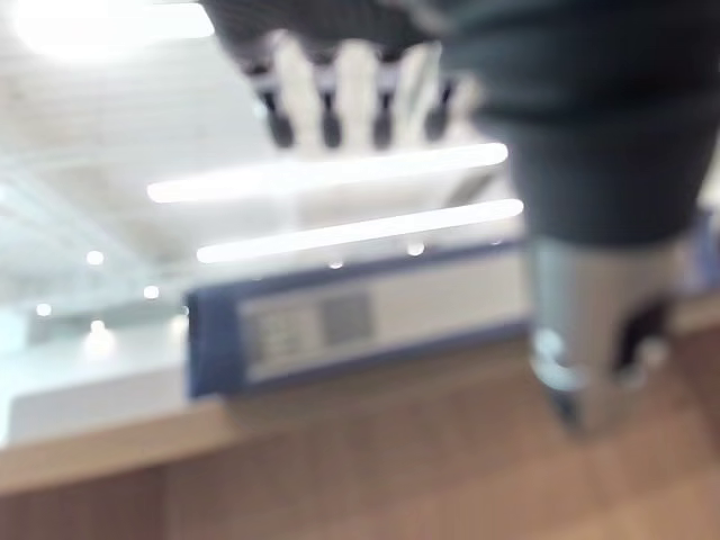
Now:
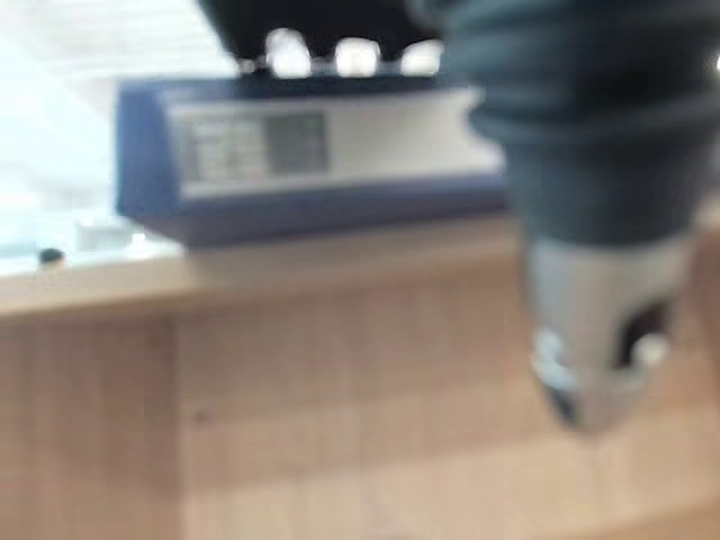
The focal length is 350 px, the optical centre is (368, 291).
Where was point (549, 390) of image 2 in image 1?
on the gripper
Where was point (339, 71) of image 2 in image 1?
[405, 251]
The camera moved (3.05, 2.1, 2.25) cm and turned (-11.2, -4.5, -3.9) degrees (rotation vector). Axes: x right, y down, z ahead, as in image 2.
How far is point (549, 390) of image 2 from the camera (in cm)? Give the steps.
Same point in image 1: it moves with the camera, so can't triangulate
Depth ≈ 7.4 cm
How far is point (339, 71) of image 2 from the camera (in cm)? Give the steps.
Same point in image 1: (405, 251)
Lens distortion: small
Corrected for the turn = (405, 251) rotated by (11.2, 4.5, 3.9) degrees = (441, 182)
Shift in y = 182 - 71 = 111 px
Pixels from centre = 182 - 291 = -109 px
Depth = (focal length × move down - pixels from centre × move ahead) / shift = (350 × 2.1 - (-109) × 2.25) / 111 = (735 - (-245.25)) / 111 = 980.25 / 111 = 8.8 cm
